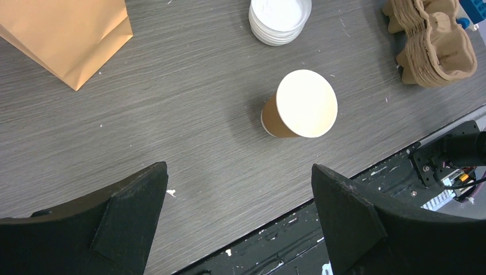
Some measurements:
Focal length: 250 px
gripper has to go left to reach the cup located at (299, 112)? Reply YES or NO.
NO

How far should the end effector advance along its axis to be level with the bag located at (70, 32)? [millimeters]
153 millimeters

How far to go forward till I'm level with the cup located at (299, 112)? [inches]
5.5 inches

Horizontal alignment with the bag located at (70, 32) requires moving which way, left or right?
left

